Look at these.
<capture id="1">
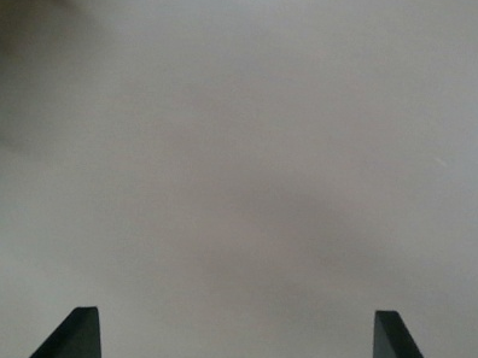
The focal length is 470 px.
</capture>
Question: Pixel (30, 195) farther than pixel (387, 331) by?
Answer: Depth difference is 16.4in.

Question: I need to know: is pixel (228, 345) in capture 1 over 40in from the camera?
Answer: no

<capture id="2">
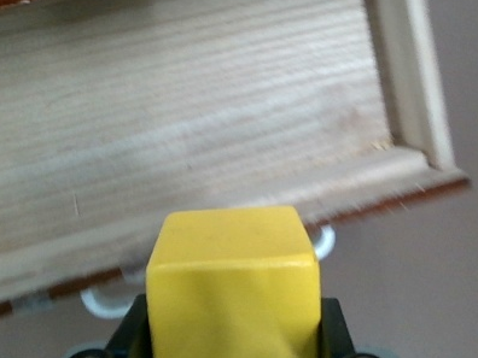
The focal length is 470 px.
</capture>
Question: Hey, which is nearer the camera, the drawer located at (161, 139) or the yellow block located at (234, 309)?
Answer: The yellow block, it seems.

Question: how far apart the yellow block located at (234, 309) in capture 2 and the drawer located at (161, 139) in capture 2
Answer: It comes to 8.0in.

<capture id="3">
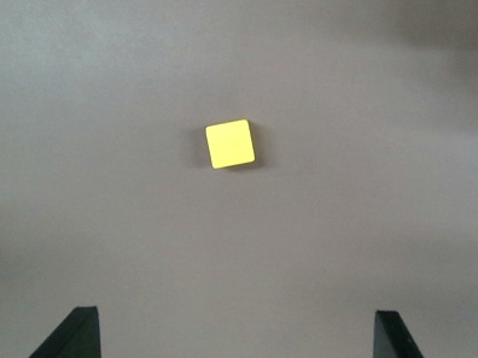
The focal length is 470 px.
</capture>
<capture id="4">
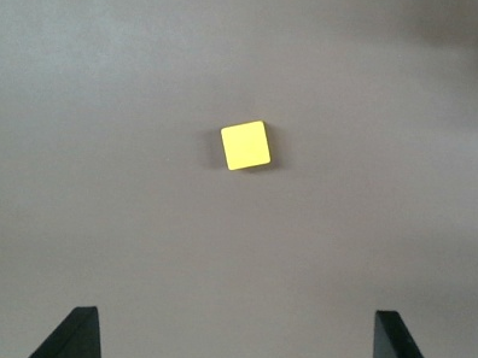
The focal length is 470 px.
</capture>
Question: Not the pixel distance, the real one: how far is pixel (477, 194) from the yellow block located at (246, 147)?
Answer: approx 11.8in

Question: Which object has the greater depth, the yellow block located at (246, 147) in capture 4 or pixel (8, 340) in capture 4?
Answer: I think pixel (8, 340) in capture 4.

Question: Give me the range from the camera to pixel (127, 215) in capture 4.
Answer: Maybe 24.3in.

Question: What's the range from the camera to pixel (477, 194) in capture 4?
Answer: Pixel (477, 194) in capture 4 sits about 22.5in away.

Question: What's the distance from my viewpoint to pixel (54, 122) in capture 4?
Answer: That's 24.0in.

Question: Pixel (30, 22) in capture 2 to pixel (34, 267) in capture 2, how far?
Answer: Straight line: 6.3in.

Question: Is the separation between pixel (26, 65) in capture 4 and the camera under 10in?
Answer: no

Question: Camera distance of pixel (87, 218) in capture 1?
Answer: 21.6in or so.

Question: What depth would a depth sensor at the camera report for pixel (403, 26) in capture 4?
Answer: The camera is 21.7in from pixel (403, 26) in capture 4.

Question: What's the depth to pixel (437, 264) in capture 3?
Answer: Somewhere near 23.5in.

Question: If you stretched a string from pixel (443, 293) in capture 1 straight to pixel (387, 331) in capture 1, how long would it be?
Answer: Just about 18.1in.

